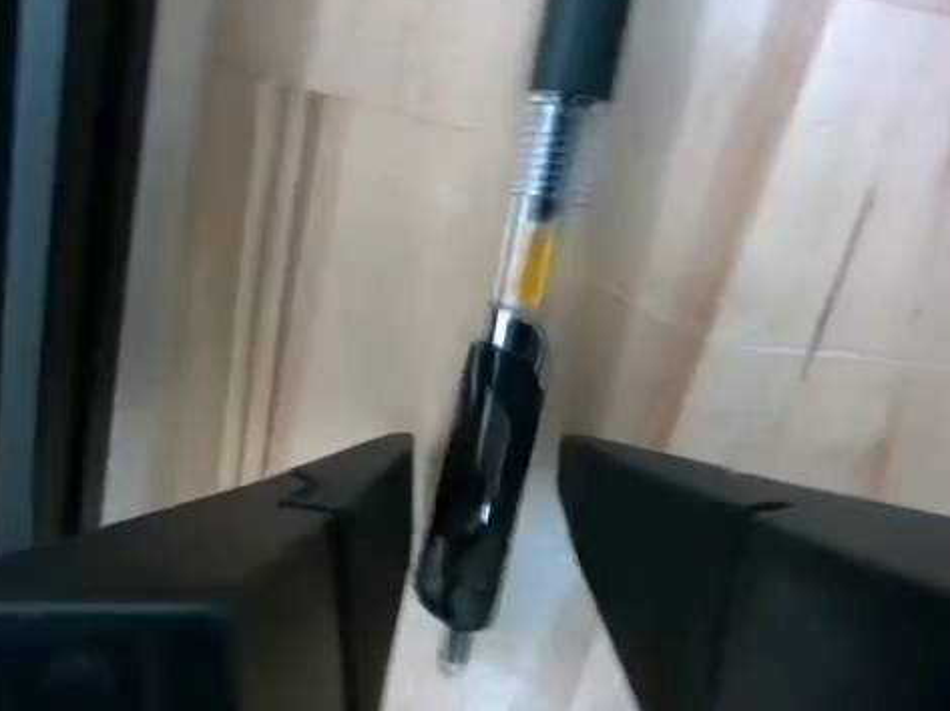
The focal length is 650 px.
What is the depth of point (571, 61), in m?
0.083
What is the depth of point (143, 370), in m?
0.108
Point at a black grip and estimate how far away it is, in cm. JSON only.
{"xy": [501, 392], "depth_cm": 9.3}
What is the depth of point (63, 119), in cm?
8.8
